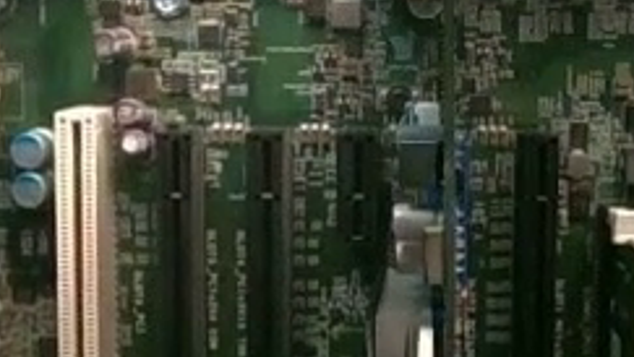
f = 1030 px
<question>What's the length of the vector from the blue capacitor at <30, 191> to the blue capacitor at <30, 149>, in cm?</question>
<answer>Roughly 0.9 centimetres.</answer>
